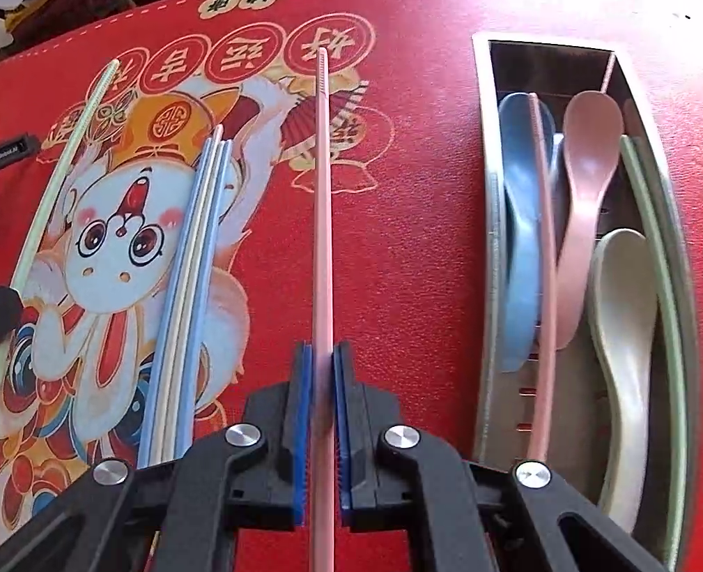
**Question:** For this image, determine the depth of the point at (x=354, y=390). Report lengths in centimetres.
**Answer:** 10.3 centimetres

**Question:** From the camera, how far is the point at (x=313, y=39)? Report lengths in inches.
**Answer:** 11.9 inches

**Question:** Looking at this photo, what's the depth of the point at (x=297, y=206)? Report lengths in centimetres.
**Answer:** 24.1 centimetres

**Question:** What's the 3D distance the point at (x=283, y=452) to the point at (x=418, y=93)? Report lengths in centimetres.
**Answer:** 24.5 centimetres

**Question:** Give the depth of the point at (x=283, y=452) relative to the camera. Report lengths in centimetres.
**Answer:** 8.1 centimetres

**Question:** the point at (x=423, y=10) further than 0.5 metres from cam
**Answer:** no

